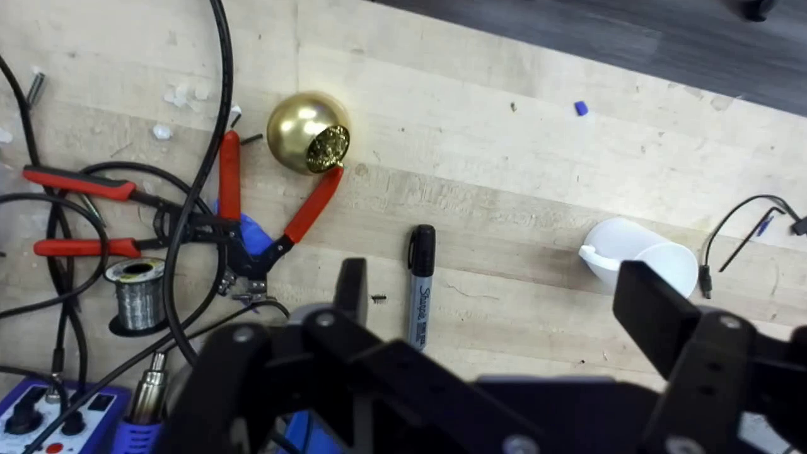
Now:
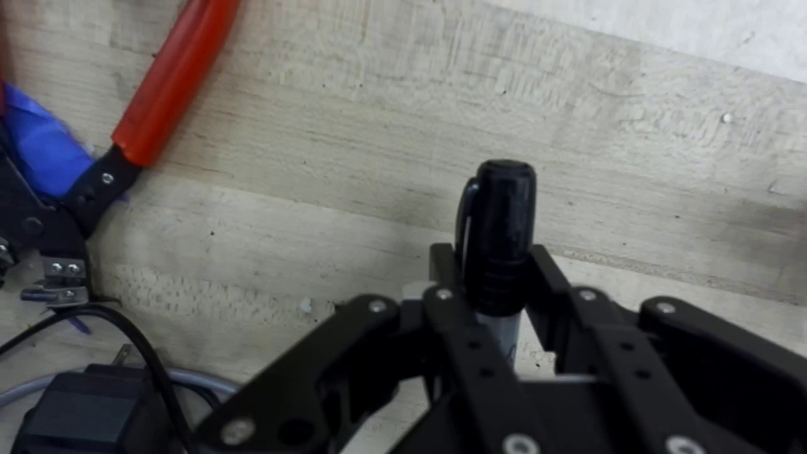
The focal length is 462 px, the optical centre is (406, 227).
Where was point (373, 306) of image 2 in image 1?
on the gripper
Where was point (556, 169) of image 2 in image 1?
[467, 237]
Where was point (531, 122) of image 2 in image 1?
[455, 219]
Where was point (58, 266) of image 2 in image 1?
[255, 284]
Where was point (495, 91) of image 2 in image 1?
[440, 208]
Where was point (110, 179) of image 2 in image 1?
[281, 248]
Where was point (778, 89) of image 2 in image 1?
[552, 205]
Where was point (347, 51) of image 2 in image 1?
[380, 194]
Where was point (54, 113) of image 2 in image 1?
[256, 221]
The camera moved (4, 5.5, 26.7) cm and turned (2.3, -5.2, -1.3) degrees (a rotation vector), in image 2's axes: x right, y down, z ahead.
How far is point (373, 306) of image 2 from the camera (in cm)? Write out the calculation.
In image 1: it moves with the camera, so can't triangulate
Estimated depth ≈ 12.0 cm
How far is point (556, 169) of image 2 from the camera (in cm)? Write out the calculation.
In image 1: (467, 237)
Lens distortion: small
Corrected for the turn = (467, 237) rotated by (-2.3, 5.2, 1.3) degrees = (510, 258)
Shift in y = 258 − 169 = 89 px
Pixels from centre = 258 − 227 = 31 px
Depth = (focal length × move down − pixels from centre × move ahead) / shift = (462 × 5.5 − 31 × 26.7) / 89 = (2541 − 827.7) / 89 = 1713.3 / 89 = 19.3 cm
